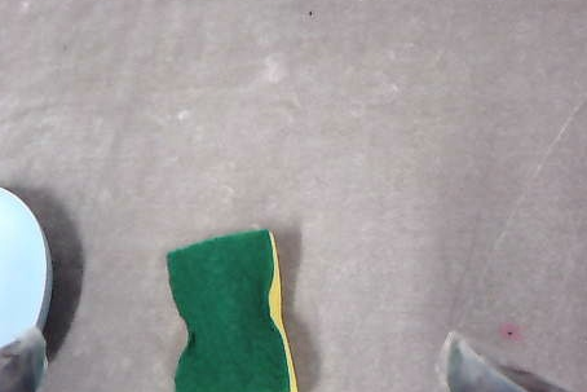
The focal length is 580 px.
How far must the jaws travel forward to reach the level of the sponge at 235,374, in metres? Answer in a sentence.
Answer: Counting only the direction the gripper points, the sponge at 235,374 is ahead of the jaw tips by 0.149 m.
